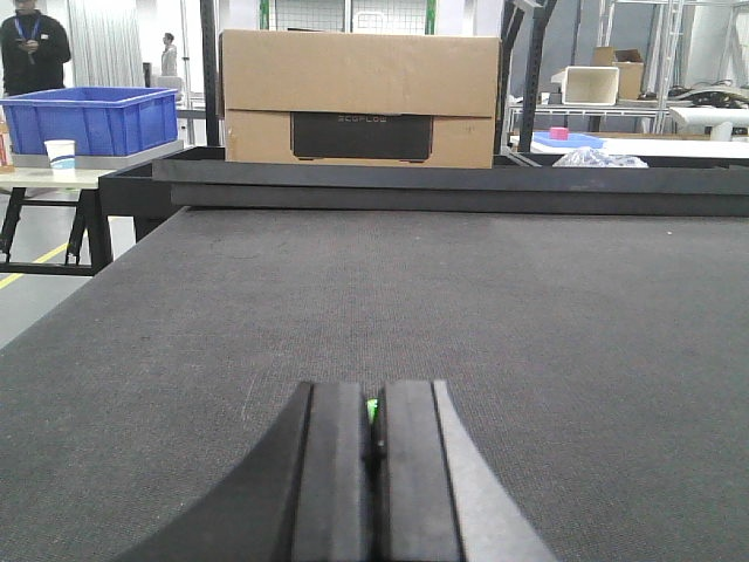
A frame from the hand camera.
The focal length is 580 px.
The real-world length of the large cardboard box located at (358,94) comes to approximately 43.1 centimetres.
Seen from the camera, the block located at (370,410) lies at a depth of 10.0 centimetres.
When the blue bin located at (88,117) and the large cardboard box located at (358,94) are compared by camera distance, the farther is the blue bin.
The width of the large cardboard box located at (358,94) is 20.1 centimetres.
